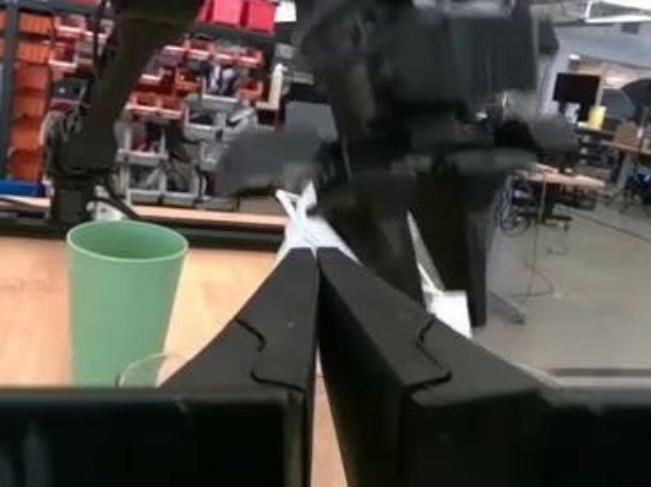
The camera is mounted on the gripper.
> To set a cup down as far from the green cup as possible, which side of the image should it go on, right or left?
Right
> Hit the green cup sideways toward the farthest side edge of the frame. Which way is that, right or left?
Right
